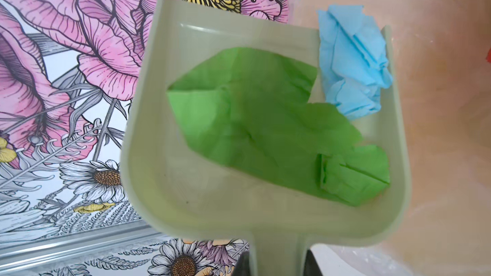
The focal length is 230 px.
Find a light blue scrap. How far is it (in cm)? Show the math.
Position in the image: (349, 59)
Edges: (346, 5), (363, 116)
Size in pixels = sqrt((363 - 346)^2 + (116 - 5)^2) = 112 px
Physical size ≈ 5.9 cm
Distance = focal length * physical size / size in pixels = 230 * 5.9 / 112 = 12.1 cm
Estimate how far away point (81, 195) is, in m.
0.40
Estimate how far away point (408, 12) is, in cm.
20.6
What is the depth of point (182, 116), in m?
0.11
